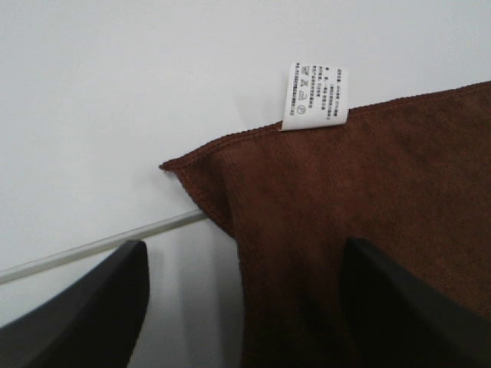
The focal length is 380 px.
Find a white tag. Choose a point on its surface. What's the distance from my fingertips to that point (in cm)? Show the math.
Where the fingertips would meet: at (243, 266), depth ≈ 12.1 cm
White tag: at (314, 96), depth ≈ 16.2 cm
Forward = object depth - fingertip depth = 16.2 - 12.1 = 4.1 cm
Right of the fingertips ≈ 3.0 cm
Down from the fingertips ≈ -6.2 cm
Total distance = √(forward² + right² + down²) = √(4.1² + 3.0² + (-6.2)²) = 8.0 cm
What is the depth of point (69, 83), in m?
0.191
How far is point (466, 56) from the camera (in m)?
0.197
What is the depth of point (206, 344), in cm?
12.1
